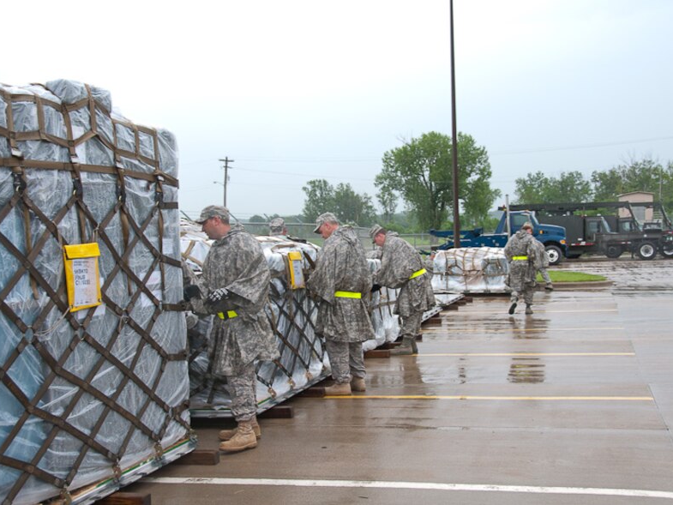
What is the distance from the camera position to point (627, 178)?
252 ft

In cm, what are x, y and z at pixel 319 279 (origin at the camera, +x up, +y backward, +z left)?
(-29, -729, 18)

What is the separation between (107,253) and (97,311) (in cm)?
40

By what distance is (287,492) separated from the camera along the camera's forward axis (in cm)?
462

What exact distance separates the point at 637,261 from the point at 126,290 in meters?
30.1

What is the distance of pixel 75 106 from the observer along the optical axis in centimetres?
438

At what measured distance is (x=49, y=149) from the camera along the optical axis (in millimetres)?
4185

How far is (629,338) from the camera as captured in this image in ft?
33.8

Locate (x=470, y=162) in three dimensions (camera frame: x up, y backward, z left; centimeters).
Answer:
(954, -7266, -1419)

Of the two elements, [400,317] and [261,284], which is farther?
[400,317]

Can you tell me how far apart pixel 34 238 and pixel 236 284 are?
1.72m

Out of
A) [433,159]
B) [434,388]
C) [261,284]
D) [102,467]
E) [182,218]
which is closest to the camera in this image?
[102,467]

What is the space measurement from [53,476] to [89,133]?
83.8 inches

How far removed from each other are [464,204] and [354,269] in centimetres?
6721

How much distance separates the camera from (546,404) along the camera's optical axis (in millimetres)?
6585

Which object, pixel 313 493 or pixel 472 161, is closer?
pixel 313 493

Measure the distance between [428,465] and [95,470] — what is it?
228cm

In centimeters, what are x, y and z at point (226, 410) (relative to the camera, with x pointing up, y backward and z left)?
(-141, -619, 98)

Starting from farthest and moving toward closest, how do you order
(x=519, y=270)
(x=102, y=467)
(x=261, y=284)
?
(x=519, y=270) → (x=261, y=284) → (x=102, y=467)

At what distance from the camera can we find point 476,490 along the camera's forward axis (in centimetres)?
445

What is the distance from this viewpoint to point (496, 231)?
3428 cm

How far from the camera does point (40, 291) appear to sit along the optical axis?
4.06 m
